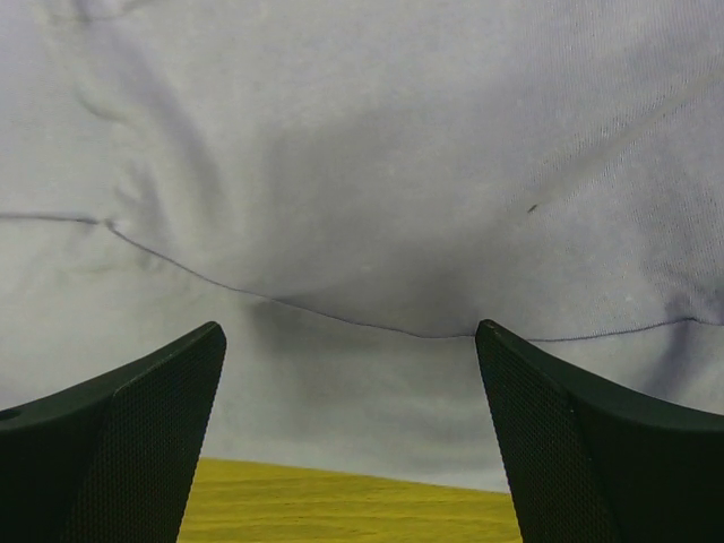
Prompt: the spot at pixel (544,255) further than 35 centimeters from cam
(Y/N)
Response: N

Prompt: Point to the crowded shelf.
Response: not in view

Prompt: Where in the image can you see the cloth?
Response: (373,170)

